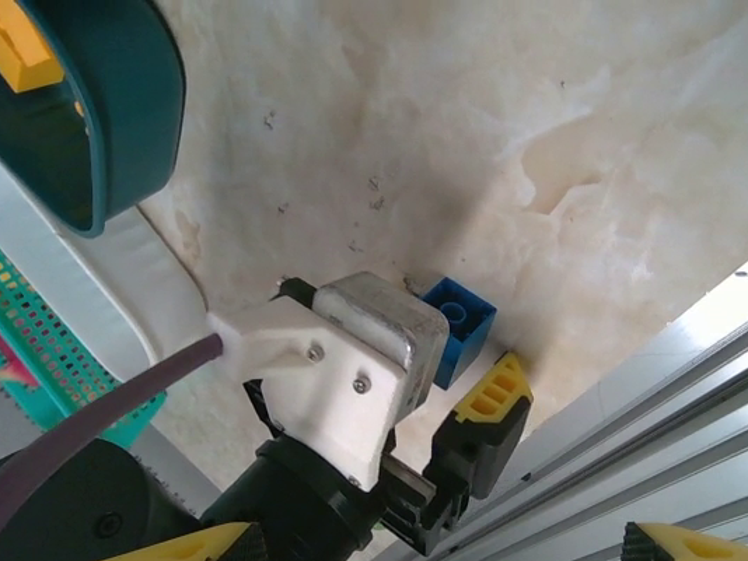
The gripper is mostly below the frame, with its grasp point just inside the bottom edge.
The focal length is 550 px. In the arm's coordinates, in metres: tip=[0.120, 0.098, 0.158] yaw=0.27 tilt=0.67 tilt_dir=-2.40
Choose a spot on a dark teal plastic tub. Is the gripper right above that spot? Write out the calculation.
Dark teal plastic tub: pixel (115, 48)
Where the gripper would land: (698, 196)
Gap right in the picture ≈ -0.269 m
Gap up in the picture ≈ 0.017 m
Picture right, in the arm's axes = (cos(yaw), sin(yaw)) = (cos(0.27), sin(0.27)) = (0.964, 0.267)
Picture up, in the arm's axes = (-sin(yaw), cos(yaw)) = (-0.267, 0.964)
Move = gap right * picture right + gap up * picture up = -0.269 * (0.964, 0.267) + 0.017 * (-0.267, 0.964) = (-0.264, -0.055) m
Target = tip + move = (0.120, 0.098) + (-0.264, -0.055) = (-0.144, 0.043) m
Distance to move = sqrt((-0.264)^2 + (-0.055)^2) = 0.270 m
Lined up (within 0.02 m)? 0.270 >= 0.02, so no
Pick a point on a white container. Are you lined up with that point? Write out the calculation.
White container: pixel (119, 287)
Where the gripper would land: (698, 196)
Gap right in the picture ≈ -0.353 m
Gap up in the picture ≈ -0.149 m
Picture right, in the arm's axes = (cos(yaw), sin(yaw)) = (cos(0.27), sin(0.27)) = (0.964, 0.267)
Picture up, in the arm's axes = (-sin(yaw), cos(yaw)) = (-0.267, 0.964)
Move = gap right * picture right + gap up * picture up = -0.353 * (0.964, 0.267) + (-0.149) * (-0.267, 0.964) = (-0.301, -0.238) m
Target = tip + move = (0.120, 0.098) + (-0.301, -0.238) = (-0.181, -0.140) m
Distance to move = sqrt((-0.301)^2 + (-0.238)^2) = 0.384 m
Lined up (within 0.02 m)? 0.384 >= 0.02, so no
